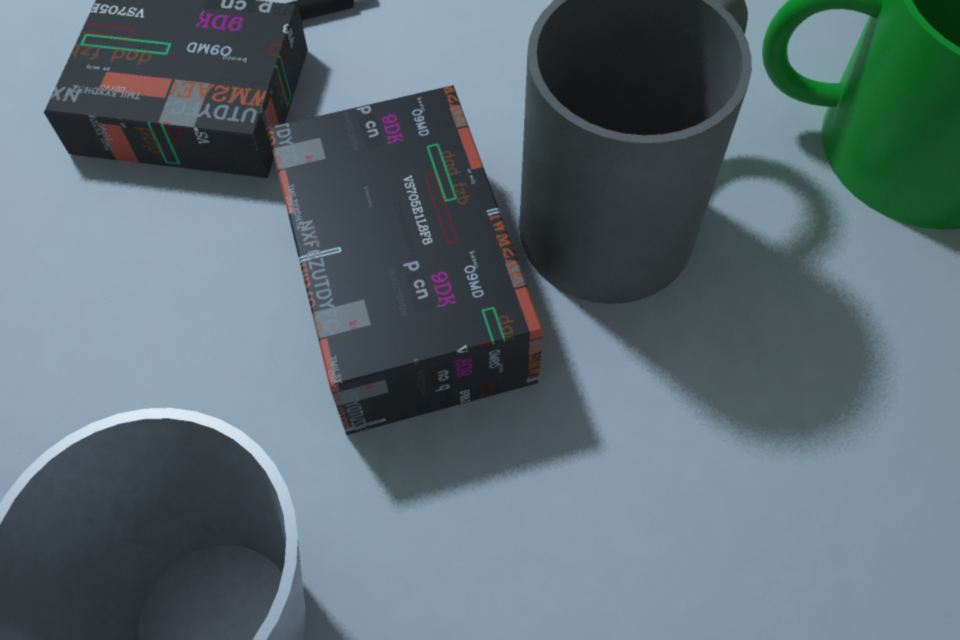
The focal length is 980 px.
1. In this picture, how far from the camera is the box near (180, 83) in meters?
0.41 metres
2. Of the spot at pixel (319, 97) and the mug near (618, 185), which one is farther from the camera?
the spot at pixel (319, 97)
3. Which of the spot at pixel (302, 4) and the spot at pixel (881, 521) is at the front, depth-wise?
the spot at pixel (881, 521)
